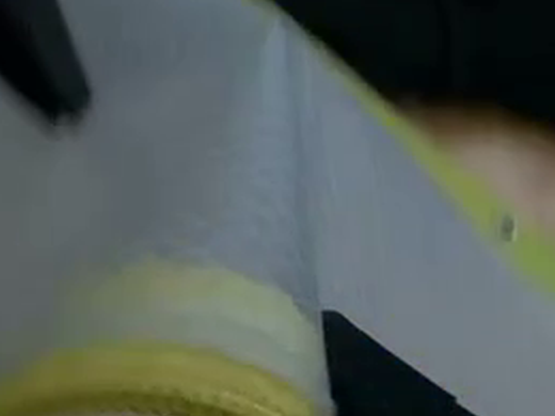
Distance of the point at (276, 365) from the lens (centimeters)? 8.3
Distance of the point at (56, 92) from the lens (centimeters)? 11.0
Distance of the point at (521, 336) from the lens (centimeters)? 30.9
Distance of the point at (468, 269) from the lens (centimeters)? 29.9
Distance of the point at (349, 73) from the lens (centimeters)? 29.2
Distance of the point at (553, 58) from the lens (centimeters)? 31.7
